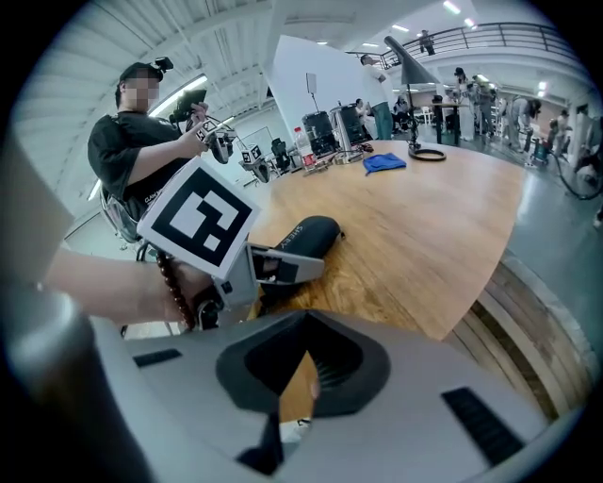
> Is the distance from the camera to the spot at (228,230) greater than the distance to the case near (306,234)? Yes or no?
no
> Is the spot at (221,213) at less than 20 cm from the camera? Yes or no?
yes
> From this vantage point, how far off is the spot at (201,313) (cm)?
11 cm.
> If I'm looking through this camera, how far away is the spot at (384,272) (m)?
The depth is 0.18 m.
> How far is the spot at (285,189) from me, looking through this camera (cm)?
The depth is 63 cm.
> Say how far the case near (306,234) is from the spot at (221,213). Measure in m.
It's about 0.14 m.
